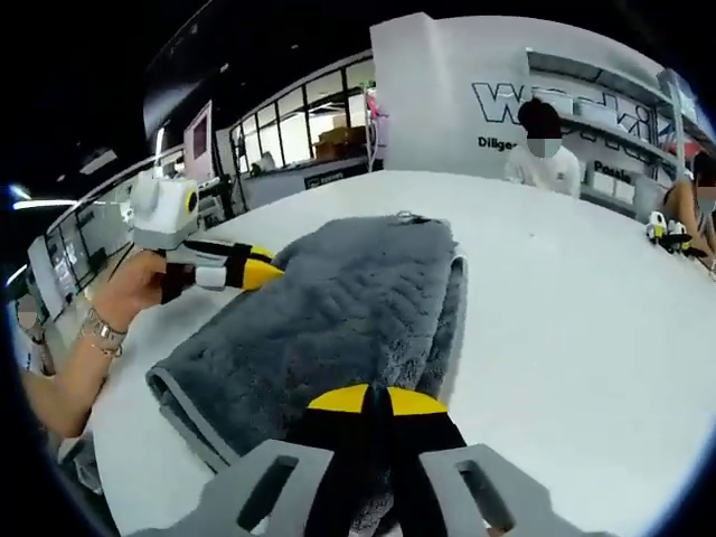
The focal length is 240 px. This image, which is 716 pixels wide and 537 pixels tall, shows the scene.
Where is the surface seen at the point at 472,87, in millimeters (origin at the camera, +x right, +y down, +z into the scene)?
(1064, -1989, 1679)

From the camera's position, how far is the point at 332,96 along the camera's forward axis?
3.144 m

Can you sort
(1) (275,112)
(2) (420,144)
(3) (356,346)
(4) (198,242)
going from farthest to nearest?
1. (1) (275,112)
2. (2) (420,144)
3. (4) (198,242)
4. (3) (356,346)

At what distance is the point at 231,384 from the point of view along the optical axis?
0.116 m

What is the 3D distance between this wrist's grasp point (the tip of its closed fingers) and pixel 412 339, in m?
0.025

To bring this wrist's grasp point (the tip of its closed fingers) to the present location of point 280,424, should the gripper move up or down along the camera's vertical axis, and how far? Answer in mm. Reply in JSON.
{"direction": "down", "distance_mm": 21}

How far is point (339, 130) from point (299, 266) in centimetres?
325.7

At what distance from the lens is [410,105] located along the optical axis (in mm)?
2077

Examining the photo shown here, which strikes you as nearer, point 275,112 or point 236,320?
point 236,320

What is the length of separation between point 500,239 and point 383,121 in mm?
2588

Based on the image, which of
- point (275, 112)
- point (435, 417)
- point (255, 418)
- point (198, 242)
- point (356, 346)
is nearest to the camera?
point (435, 417)

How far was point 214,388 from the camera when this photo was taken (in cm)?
11.2

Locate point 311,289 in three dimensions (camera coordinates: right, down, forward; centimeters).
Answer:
(-5.0, 0.8, 19.7)

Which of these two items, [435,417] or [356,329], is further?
[356,329]

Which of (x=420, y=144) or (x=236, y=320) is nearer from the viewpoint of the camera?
(x=236, y=320)

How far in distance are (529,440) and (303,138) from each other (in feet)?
16.435

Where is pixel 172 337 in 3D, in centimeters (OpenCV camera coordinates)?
(-21.7, 6.4, 18.7)

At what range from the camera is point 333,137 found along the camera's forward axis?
108.83 inches

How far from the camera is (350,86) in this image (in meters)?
2.889

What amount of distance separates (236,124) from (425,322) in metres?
7.029

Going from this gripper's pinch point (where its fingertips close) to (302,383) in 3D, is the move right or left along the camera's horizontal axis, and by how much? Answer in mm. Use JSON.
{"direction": "left", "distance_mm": 49}

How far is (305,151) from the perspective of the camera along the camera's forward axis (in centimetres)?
408.2

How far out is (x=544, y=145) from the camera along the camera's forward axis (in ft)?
2.514

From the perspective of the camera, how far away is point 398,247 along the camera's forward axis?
0.731 feet

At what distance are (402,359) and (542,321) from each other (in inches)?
5.43

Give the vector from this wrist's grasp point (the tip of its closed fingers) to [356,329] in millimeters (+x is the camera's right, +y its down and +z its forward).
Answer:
(-20, -23, 20)

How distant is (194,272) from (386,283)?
0.618 feet
